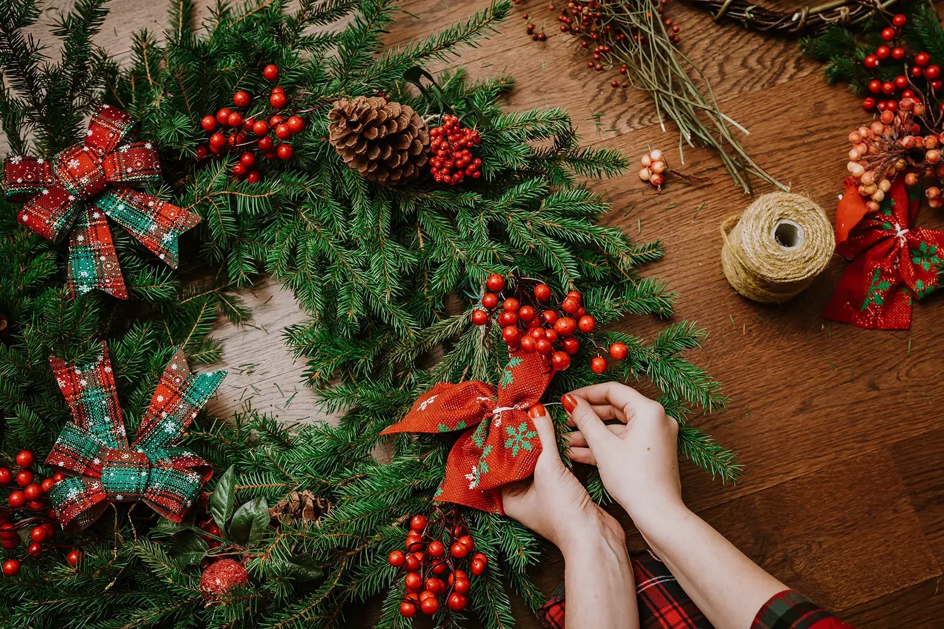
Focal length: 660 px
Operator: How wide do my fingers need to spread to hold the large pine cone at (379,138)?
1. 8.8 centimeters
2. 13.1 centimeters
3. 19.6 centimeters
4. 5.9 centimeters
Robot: 4
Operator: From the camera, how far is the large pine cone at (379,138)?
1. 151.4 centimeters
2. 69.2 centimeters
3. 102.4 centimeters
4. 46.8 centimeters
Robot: 4
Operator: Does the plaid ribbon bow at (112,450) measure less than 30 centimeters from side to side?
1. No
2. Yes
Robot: 2
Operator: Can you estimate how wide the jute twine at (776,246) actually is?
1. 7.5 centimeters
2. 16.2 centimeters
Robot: 1
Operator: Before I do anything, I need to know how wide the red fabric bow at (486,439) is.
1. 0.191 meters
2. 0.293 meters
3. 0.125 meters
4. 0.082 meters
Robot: 3
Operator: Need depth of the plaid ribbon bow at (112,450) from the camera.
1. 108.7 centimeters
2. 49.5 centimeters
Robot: 2
